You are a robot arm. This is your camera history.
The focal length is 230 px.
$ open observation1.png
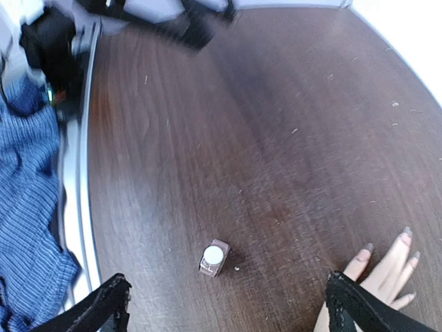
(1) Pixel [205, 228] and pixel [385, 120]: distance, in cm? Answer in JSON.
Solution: {"estimate_cm": 34.0}
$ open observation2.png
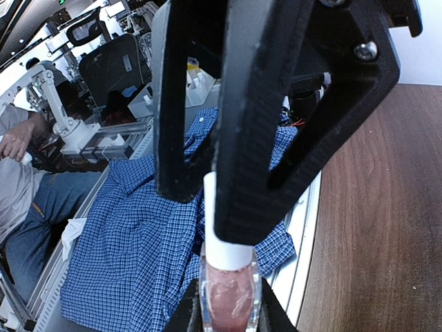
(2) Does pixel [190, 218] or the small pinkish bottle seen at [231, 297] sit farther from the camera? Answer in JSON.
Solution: {"estimate": "pixel [190, 218]"}
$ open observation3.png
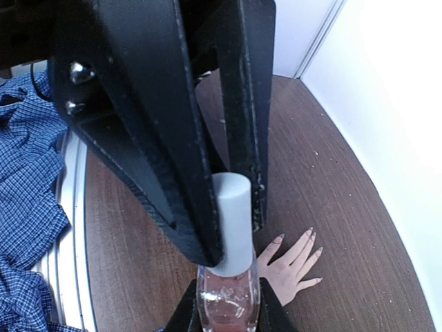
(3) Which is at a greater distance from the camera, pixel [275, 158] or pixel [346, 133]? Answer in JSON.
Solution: {"estimate": "pixel [346, 133]"}
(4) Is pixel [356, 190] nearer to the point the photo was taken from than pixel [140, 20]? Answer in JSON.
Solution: {"estimate": false}
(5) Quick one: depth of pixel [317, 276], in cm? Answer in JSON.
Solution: {"estimate_cm": 36.5}
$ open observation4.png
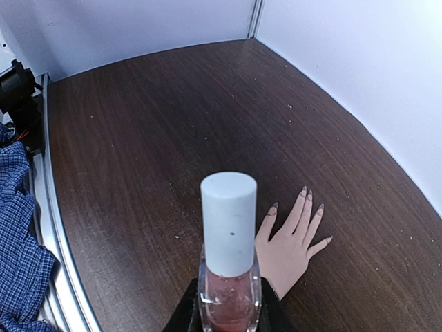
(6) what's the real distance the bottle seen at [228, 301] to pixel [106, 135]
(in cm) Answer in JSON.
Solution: {"estimate_cm": 42.0}
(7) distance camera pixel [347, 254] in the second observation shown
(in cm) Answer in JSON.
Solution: {"estimate_cm": 28.3}
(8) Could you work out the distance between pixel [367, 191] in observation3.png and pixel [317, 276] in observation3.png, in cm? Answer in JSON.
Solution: {"estimate_cm": 32.8}
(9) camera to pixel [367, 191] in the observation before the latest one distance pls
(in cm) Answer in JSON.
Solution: {"estimate_cm": 56.2}
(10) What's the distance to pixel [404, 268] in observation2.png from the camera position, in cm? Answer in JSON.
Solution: {"estimate_cm": 23.2}
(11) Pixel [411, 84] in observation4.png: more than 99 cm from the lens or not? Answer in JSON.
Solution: {"estimate": false}
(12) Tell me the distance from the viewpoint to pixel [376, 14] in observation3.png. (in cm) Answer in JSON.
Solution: {"estimate_cm": 52.7}
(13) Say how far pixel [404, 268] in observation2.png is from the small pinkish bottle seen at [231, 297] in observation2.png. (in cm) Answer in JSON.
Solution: {"estimate_cm": 31.1}
